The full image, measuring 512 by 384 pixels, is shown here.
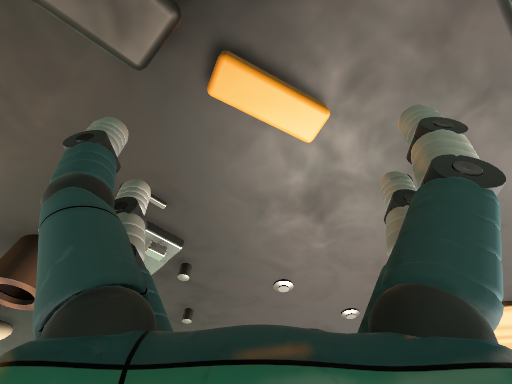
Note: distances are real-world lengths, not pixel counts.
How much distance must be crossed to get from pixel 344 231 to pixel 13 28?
0.347m

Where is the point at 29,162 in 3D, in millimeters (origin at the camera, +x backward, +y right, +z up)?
(-249, -223, 29)

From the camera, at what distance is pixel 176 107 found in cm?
21.4

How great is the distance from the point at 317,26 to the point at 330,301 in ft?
1.228

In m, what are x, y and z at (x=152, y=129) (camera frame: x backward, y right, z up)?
(-0.226, -0.093, 0.056)

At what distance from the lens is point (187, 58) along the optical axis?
0.627 feet

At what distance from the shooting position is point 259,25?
17.8cm

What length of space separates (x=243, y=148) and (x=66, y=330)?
207 millimetres

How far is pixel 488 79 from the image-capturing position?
7.80 inches

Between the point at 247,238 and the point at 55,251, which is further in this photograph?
the point at 247,238

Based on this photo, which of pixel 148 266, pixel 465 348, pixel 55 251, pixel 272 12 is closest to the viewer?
pixel 465 348

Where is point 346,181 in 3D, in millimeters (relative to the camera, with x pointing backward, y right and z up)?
(-259, 93, 11)

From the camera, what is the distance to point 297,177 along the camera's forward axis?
257mm

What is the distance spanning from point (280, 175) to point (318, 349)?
0.739 feet

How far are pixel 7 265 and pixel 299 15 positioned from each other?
377mm

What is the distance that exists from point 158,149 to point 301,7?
16.4 cm

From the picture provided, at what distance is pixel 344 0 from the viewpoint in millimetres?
169

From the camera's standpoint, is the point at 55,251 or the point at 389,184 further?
the point at 389,184

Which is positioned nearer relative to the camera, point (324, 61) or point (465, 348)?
point (465, 348)

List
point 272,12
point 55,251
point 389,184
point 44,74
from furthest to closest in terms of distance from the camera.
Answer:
point 44,74 → point 272,12 → point 389,184 → point 55,251

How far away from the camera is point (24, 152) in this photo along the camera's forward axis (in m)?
0.242

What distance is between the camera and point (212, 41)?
184mm

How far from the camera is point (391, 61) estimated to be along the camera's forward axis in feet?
0.627
